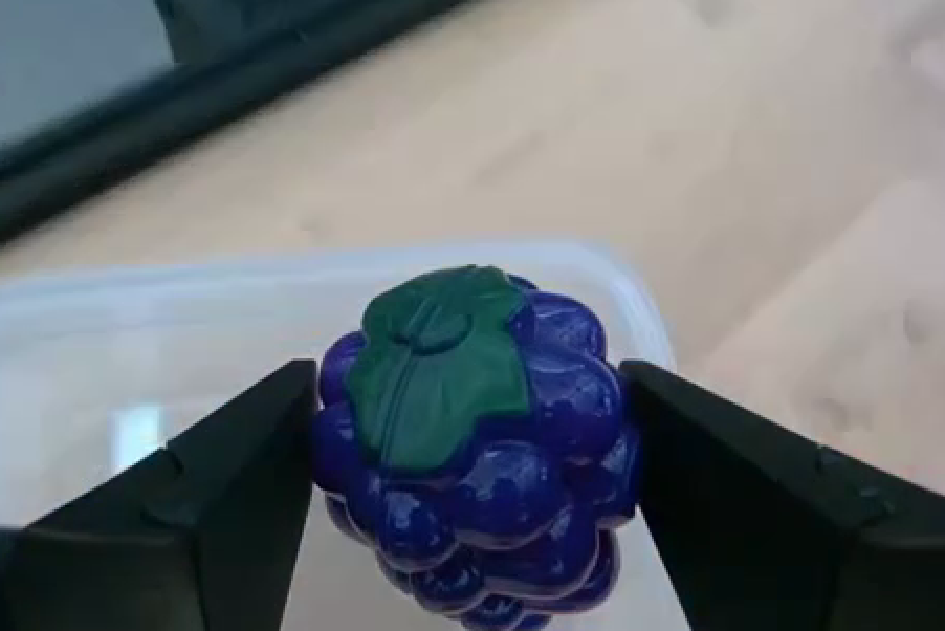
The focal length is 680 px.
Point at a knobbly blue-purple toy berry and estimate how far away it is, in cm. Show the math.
Location: (476, 441)
Edge pixels: (313, 450), (638, 450)
Apparent size = 638 - 313 = 325 px
True size ≈ 4.2 cm
Distance = focal length * true size / apparent size = 680 * 4.2 / 325 = 8.8 cm
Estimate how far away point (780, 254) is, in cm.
24.5
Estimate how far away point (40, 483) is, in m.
0.182
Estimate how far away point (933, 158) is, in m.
0.274
